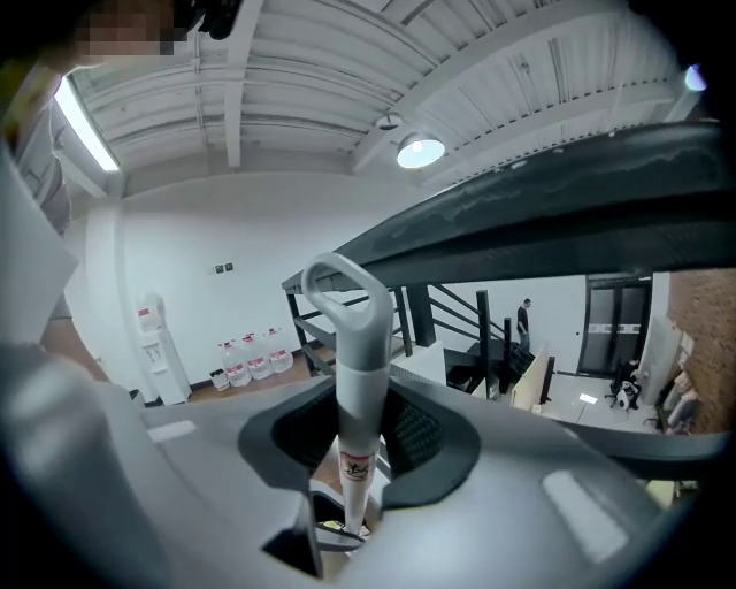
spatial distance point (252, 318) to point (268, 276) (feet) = 1.9
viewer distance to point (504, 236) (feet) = 0.3
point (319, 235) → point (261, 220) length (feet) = 2.7
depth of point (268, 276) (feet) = 7.0
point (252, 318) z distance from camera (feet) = 6.6
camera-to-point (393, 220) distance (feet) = 0.5
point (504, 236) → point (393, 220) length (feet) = 0.3
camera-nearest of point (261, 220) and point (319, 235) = point (261, 220)
